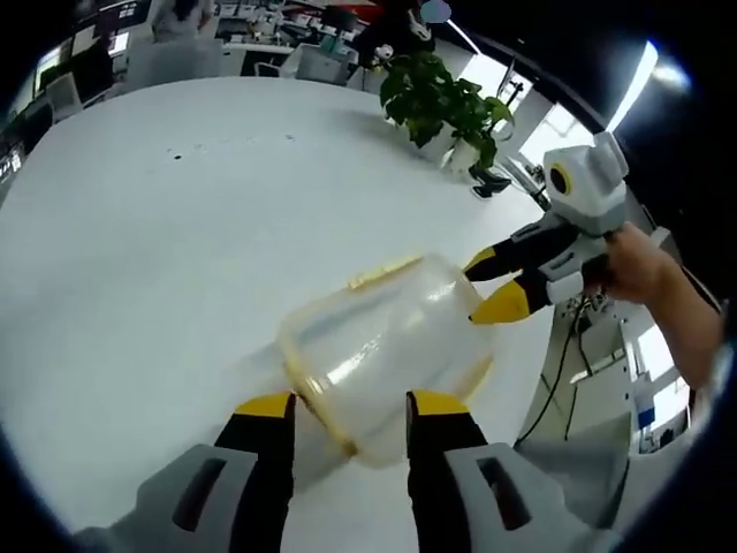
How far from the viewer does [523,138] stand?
3.301 metres

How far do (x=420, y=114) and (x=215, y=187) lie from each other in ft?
1.661

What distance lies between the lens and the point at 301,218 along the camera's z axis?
27.2cm

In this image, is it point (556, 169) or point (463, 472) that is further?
point (556, 169)

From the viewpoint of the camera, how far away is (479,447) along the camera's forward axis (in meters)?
0.055

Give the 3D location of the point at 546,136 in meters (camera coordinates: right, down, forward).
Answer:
(3.432, -2.675, 2.997)

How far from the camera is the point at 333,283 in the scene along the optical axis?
24.1 centimetres

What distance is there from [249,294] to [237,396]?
0.089 metres

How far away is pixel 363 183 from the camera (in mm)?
364

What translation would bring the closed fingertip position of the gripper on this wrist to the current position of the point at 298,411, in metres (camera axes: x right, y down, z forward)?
(-0.047, 0.051, 0.038)

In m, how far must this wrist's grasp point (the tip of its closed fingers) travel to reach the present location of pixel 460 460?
0.079

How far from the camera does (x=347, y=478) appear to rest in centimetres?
14.3

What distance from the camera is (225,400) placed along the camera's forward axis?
144 mm

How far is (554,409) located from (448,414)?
2.352 m

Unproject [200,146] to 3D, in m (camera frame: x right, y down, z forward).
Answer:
(-0.253, -0.206, 0.276)

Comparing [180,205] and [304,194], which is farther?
[304,194]

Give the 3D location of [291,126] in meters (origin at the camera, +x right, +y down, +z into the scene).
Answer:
(-0.142, -0.303, 0.401)

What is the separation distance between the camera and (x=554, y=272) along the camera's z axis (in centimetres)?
14.6

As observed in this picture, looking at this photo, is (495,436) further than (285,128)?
No

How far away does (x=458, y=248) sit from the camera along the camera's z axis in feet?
1.231

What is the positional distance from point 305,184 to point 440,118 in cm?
42.0

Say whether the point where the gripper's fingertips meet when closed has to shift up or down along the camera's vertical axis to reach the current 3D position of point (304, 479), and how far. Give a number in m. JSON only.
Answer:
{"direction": "down", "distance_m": 0.098}

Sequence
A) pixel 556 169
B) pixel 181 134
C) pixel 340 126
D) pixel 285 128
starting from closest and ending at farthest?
pixel 556 169 < pixel 181 134 < pixel 285 128 < pixel 340 126

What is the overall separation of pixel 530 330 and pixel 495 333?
4.63 inches

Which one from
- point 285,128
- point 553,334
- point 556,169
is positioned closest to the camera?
point 556,169

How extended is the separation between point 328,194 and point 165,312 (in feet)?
0.813

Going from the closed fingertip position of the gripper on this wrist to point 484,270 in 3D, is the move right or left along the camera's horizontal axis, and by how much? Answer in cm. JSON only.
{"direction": "right", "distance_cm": 12.5}
